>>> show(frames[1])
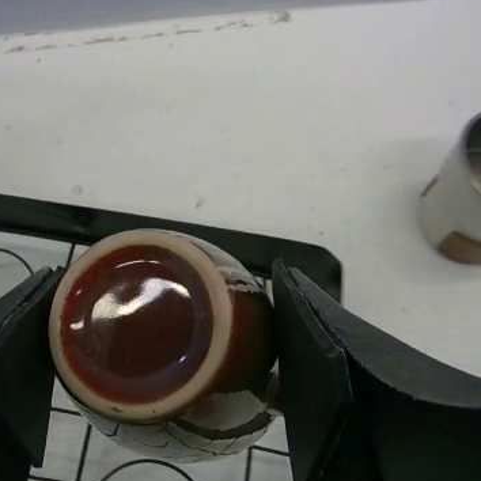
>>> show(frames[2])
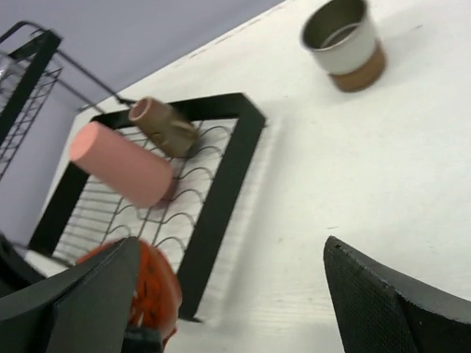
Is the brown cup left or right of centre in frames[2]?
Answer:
Left
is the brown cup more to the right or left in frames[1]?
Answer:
Left
